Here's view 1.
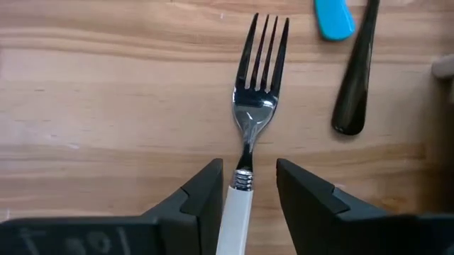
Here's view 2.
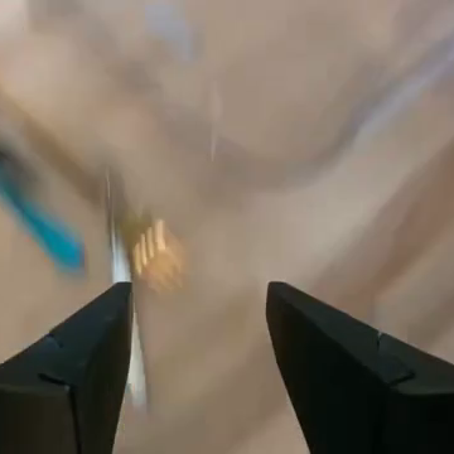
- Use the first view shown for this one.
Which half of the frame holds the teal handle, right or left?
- Right
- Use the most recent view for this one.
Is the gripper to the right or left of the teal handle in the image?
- Right
